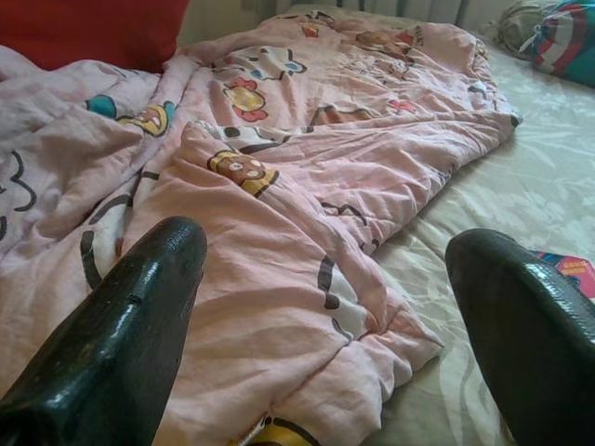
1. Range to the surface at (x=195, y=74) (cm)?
65.8 centimetres
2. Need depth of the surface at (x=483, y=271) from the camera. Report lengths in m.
0.084 metres
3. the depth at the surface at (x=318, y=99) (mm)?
656 millimetres
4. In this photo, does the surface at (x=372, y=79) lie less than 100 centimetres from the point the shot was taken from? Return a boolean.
true
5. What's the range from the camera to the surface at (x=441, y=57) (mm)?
952 millimetres
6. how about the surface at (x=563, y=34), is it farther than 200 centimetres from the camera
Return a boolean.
false
